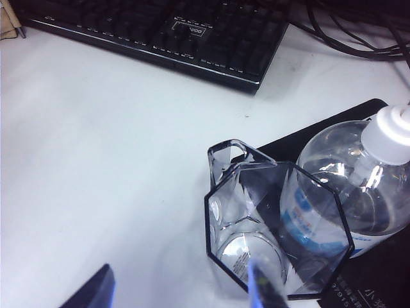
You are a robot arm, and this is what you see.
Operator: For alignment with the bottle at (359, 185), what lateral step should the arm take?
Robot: 102 mm right
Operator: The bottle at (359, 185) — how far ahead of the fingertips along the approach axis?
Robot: 87 mm
